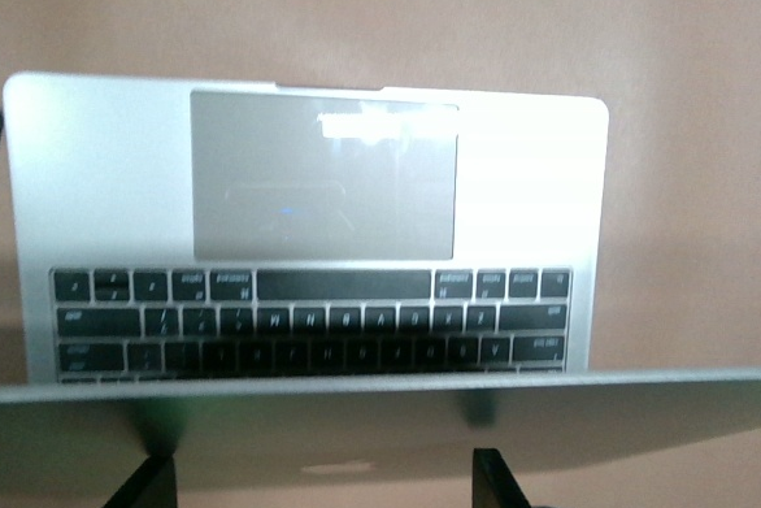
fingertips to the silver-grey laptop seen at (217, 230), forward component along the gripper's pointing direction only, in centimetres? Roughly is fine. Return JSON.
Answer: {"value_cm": 10}
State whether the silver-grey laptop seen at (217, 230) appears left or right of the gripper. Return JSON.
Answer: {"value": "left"}
